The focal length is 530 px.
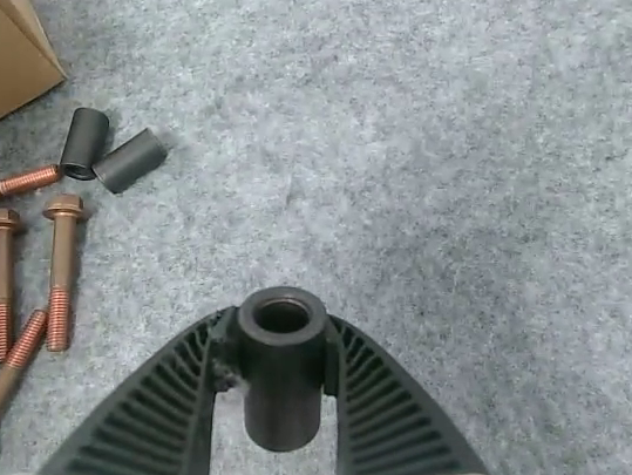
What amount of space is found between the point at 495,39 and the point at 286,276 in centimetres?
16.5

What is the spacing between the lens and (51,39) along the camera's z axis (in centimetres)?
32.1

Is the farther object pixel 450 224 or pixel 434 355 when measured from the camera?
pixel 450 224

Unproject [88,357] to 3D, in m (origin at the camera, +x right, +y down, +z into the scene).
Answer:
(-0.104, 0.055, 0.242)

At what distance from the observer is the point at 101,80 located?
30.3 cm

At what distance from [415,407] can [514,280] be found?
0.490 ft

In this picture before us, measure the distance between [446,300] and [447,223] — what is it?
1.44 inches

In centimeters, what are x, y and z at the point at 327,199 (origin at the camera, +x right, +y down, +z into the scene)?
(0.6, -1.8, 25.6)

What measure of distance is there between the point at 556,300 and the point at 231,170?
0.534 feet

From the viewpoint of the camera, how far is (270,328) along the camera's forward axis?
129 millimetres

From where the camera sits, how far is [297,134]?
0.272m

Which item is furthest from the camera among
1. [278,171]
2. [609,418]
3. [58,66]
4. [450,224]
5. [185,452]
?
[58,66]

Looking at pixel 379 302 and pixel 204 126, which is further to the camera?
pixel 204 126

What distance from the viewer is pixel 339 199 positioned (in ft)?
0.836

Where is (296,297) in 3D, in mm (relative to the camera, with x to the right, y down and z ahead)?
(-5, 14, 127)

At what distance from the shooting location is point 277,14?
11.94 inches

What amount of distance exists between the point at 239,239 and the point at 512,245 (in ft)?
0.412

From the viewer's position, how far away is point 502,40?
0.906 feet

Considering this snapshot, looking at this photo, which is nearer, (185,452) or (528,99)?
(185,452)

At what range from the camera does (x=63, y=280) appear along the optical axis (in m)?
0.249

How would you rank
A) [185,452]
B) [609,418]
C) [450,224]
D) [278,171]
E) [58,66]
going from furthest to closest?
1. [58,66]
2. [278,171]
3. [450,224]
4. [609,418]
5. [185,452]

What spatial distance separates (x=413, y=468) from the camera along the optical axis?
0.277 feet

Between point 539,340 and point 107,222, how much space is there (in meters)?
0.210
